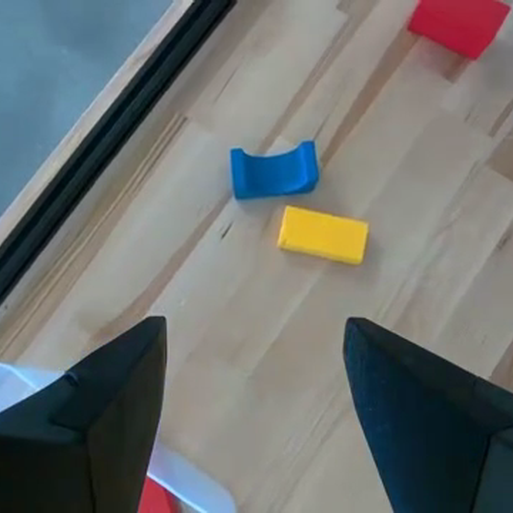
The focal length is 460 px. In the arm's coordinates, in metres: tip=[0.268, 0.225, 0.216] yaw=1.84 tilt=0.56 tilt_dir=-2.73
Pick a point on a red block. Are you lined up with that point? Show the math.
Red block: at (460, 22)
Spot straight below the gripper: (264, 352)
Offset right in the picture ≈ 0.148 m
Offset up in the picture ≈ 0.237 m
Picture right, in the arm's axes = (cos(yaw), sin(yaw)) = (cos(1.84), sin(1.84)) = (-0.266, 0.964)
Picture up, in the arm's axes = (-sin(yaw), cos(yaw)) = (-0.964, -0.266)
Move = offset right * picture right + offset up * picture up = 0.148 * (-0.266, 0.964) + 0.237 * (-0.964, -0.266) = (-0.268, 0.080) m
Goal = tip + move = (0.268, 0.225) + (-0.268, 0.080) = (0.000, 0.305) m
Distance to move = sqrt((-0.268)^2 + 0.080^2) = 0.280 m
Lined up (within 0.02 m)? 0.280 >= 0.02, so no
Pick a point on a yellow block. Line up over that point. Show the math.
Yellow block: at (318, 234)
Spot straight below the gripper: (264, 352)
Offset right in the picture ≈ 0.040 m
Offset up in the picture ≈ 0.083 m
Picture right, in the arm's axes = (cos(yaw), sin(yaw)) = (cos(1.84), sin(1.84)) = (-0.266, 0.964)
Picture up, in the arm's axes = (-sin(yaw), cos(yaw)) = (-0.964, -0.266)
Move = offset right * picture right + offset up * picture up = 0.040 * (-0.266, 0.964) + 0.083 * (-0.964, -0.266) = (-0.091, 0.016) m
Goal = tip + move = (0.268, 0.225) + (-0.091, 0.016) = (0.177, 0.241) m
Distance to move = sqrt((-0.091)^2 + 0.016^2) = 0.092 m
Lined up before moving (within 0.02 m)? 0.092 >= 0.02, so no
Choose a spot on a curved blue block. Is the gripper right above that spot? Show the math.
Curved blue block: at (277, 175)
Spot straight below the gripper: (264, 352)
Offset right in the picture ≈ 0.012 m
Offset up in the picture ≈ 0.130 m
Picture right, in the arm's axes = (cos(yaw), sin(yaw)) = (cos(1.84), sin(1.84)) = (-0.266, 0.964)
Picture up, in the arm's axes = (-sin(yaw), cos(yaw)) = (-0.964, -0.266)
Move = offset right * picture right + offset up * picture up = 0.012 * (-0.266, 0.964) + 0.130 * (-0.964, -0.266) = (-0.129, -0.023) m
Goal = tip + move = (0.268, 0.225) + (-0.129, -0.023) = (0.139, 0.202) m
Distance to move = sqrt((-0.129)^2 + (-0.023)^2) = 0.131 m
Lined up (within 0.02 m)? 0.131 >= 0.02, so no
